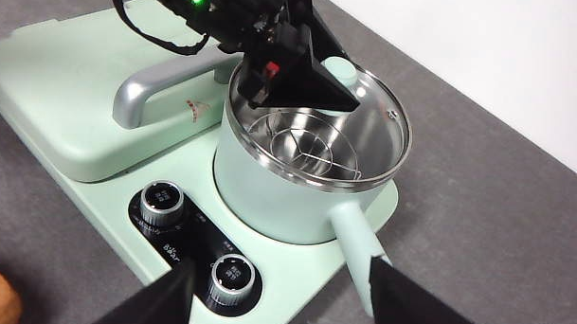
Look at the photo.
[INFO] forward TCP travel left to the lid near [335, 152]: 281 mm
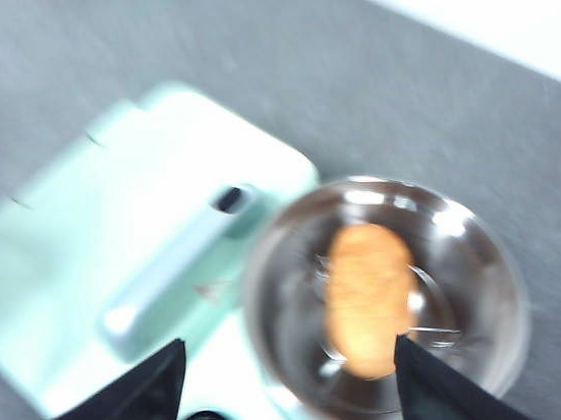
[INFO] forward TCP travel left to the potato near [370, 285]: 129 mm
